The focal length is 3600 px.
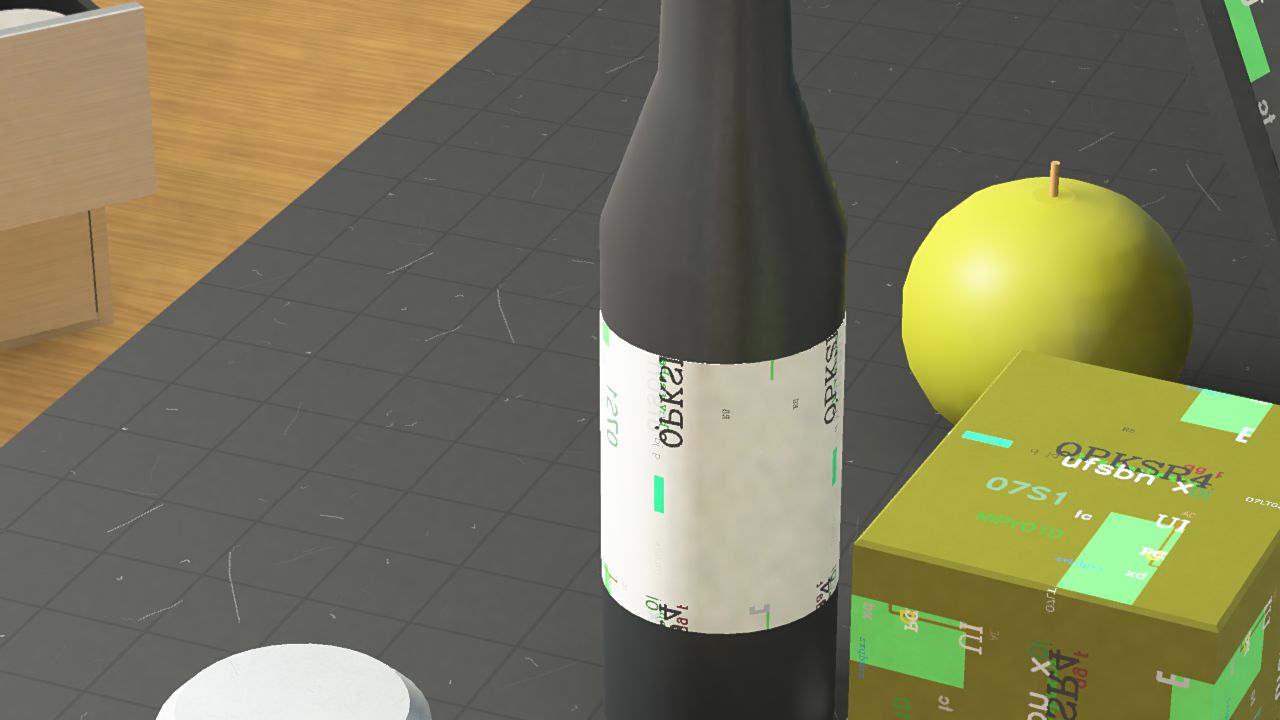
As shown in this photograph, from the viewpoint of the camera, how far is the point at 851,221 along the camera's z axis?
1.19m

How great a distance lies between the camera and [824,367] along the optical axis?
86.6 centimetres

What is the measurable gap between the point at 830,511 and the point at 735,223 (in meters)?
0.09

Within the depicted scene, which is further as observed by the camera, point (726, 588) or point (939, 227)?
point (939, 227)

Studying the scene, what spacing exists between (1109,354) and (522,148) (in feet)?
0.99

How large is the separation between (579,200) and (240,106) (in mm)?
1856

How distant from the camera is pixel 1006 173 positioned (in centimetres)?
122.1

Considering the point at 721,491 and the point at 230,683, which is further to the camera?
the point at 721,491

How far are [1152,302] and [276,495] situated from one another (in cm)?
25.4

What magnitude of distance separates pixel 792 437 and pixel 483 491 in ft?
0.60

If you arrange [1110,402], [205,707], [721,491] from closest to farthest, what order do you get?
1. [1110,402]
2. [205,707]
3. [721,491]

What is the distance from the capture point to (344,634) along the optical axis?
962 mm

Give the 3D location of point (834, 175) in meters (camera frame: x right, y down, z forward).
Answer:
(0.066, -0.063, 1.220)

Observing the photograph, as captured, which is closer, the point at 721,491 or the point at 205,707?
the point at 205,707

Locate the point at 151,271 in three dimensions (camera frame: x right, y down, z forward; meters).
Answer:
(-0.373, -0.068, 2.748)

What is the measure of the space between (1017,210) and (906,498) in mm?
439

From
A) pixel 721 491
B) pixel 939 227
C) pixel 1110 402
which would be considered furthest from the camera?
pixel 939 227

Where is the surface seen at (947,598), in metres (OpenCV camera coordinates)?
(0.049, 0.038, 0.573)

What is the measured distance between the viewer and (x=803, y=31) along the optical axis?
4.372ft

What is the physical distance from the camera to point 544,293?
1.14 meters

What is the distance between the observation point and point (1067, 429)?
609 mm

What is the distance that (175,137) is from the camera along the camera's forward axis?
296.9 cm

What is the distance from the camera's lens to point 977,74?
1.30m
